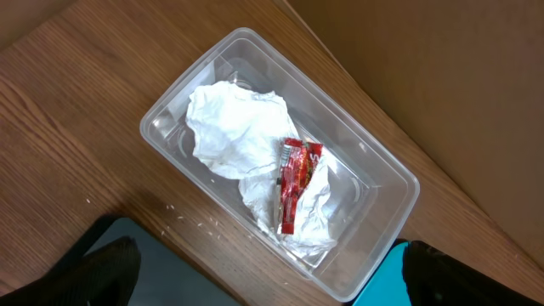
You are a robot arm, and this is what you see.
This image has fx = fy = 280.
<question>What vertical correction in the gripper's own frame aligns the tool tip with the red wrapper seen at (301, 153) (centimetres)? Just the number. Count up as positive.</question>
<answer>-10.3</answer>
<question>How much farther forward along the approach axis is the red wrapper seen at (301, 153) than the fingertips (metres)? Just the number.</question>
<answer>0.288</answer>
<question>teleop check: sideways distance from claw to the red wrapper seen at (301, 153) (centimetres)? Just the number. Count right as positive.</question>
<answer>+4.0</answer>
